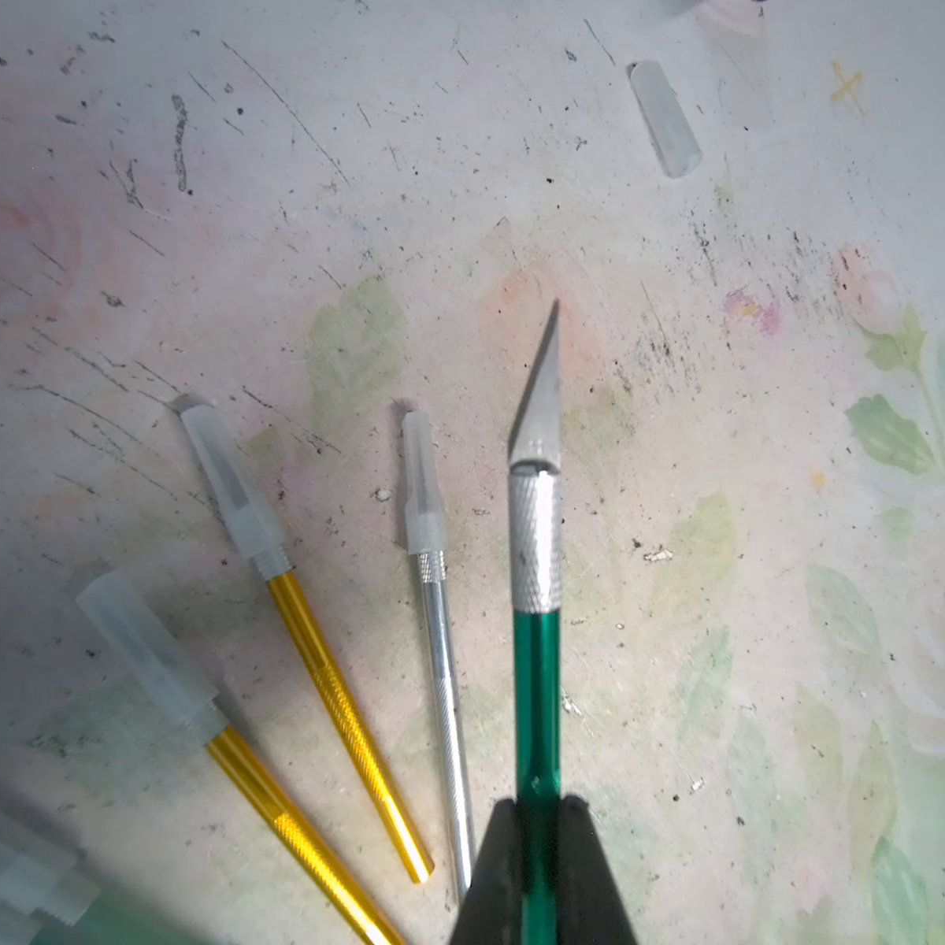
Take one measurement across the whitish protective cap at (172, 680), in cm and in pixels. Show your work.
Physical span ≈ 4.7 cm
Endpoints: (93, 581), (216, 735)
Span in the image = √((216 - 93)² + (735 - 581)²) = 197 px
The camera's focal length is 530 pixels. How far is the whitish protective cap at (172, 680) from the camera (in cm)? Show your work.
Distance from the camera = focal length · physical span / span in the image = 530 · 4.7 / 197 = 12.6 cm
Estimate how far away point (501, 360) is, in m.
0.18
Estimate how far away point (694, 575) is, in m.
0.19
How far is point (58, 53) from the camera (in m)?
0.14
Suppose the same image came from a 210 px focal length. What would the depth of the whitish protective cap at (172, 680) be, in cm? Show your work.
Distance from the camera = focal length · physical span / span in the image = 210 · 4.7 / 197 = 5.0 cm
